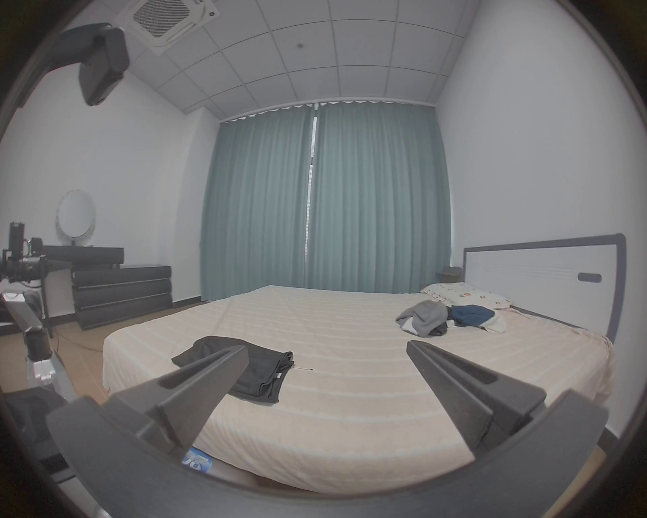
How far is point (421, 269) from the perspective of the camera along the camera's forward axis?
1795 millimetres

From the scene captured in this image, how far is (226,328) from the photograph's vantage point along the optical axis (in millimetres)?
643

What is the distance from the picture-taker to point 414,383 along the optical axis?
14.10 inches

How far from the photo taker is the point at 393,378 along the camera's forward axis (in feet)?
1.282

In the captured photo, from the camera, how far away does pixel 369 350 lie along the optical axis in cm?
54.9

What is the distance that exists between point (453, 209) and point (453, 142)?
0.791 metres

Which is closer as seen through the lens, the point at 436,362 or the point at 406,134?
the point at 436,362

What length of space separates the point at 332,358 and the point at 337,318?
0.370 metres

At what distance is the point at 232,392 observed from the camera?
0.302 m

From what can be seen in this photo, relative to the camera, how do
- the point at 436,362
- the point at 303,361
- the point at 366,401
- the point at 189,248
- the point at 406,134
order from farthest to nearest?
the point at 189,248, the point at 406,134, the point at 303,361, the point at 366,401, the point at 436,362

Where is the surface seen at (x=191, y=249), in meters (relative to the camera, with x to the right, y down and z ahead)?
(-1.840, -0.143, 2.074)

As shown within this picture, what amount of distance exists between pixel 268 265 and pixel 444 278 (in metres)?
2.029

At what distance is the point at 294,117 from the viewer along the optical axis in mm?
1998

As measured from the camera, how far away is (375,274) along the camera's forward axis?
1845mm

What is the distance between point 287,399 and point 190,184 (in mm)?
2733

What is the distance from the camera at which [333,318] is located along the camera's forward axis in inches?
33.92

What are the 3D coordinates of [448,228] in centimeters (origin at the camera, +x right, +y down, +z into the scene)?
(143.7, -35.4, 173.6)

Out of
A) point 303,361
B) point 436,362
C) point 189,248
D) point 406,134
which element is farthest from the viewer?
point 189,248

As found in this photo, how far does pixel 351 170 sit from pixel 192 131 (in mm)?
2327

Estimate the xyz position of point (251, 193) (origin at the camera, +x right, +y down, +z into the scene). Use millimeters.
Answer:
(-925, -848, 2081)

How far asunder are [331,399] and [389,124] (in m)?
2.626

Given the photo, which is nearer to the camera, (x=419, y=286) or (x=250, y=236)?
(x=419, y=286)
